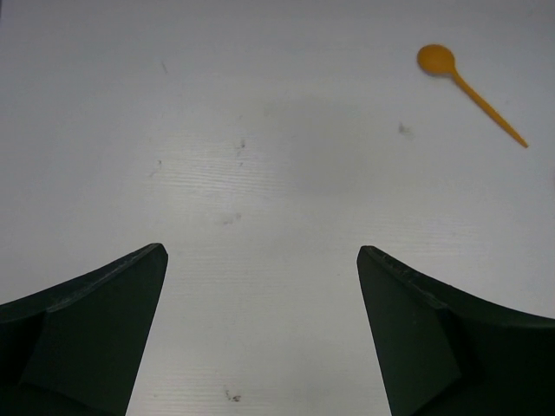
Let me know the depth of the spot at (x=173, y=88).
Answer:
394 mm
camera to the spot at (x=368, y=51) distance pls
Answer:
413 mm
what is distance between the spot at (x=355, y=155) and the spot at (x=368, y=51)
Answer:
134 mm
